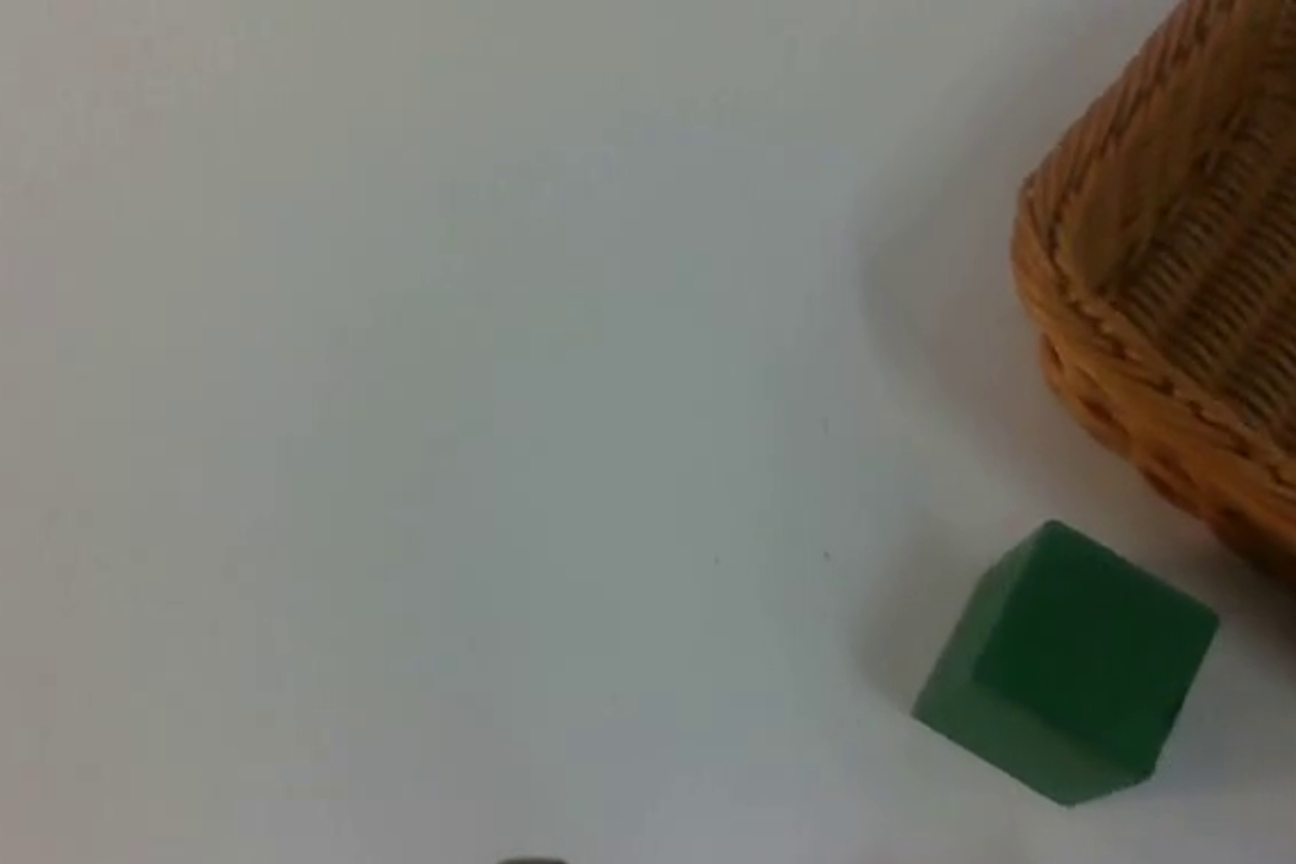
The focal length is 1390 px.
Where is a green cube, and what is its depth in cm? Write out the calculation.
Pixel: (1065, 662)
Endpoints: (1012, 773), (1129, 562)
Span in pixels = sqrt((1129 - 1012)^2 + (773 - 562)^2) = 241 px
Real span ≈ 6.5 cm
Distance = focal length * real span / span in pixels = 1390 * 6.5 / 241 = 37.5 cm
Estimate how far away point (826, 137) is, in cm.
44.8
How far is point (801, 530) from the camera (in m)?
0.402
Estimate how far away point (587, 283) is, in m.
0.423
